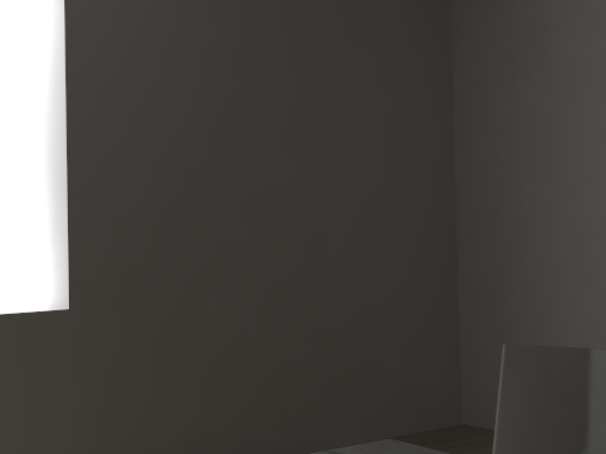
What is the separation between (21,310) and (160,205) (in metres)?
0.67

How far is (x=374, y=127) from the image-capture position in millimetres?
4677

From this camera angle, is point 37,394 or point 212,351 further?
point 212,351

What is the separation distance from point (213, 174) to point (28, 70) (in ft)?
2.85

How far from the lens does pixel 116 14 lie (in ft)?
12.8

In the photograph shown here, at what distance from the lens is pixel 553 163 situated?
4.49 m

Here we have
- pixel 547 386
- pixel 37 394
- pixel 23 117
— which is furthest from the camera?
pixel 23 117

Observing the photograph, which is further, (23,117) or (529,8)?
(529,8)

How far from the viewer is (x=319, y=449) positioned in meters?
4.48

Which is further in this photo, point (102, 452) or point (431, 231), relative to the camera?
point (431, 231)

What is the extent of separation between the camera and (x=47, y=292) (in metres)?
3.96

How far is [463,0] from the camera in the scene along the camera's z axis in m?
4.89

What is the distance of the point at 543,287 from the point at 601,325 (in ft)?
1.11

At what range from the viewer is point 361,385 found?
462 centimetres

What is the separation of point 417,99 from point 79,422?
2.17m

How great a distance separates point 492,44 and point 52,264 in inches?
89.1

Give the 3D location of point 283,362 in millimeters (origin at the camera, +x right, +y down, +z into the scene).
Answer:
(-85, 577, 4371)

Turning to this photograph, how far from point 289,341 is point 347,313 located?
1.11ft

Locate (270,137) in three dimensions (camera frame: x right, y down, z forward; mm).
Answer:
(-138, -383, 4336)

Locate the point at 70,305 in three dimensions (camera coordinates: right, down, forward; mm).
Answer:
(-869, 292, 3801)

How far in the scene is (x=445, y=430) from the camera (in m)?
4.84

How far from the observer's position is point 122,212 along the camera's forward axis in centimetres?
393

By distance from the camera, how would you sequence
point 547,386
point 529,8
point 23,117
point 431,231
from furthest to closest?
point 431,231 → point 529,8 → point 23,117 → point 547,386
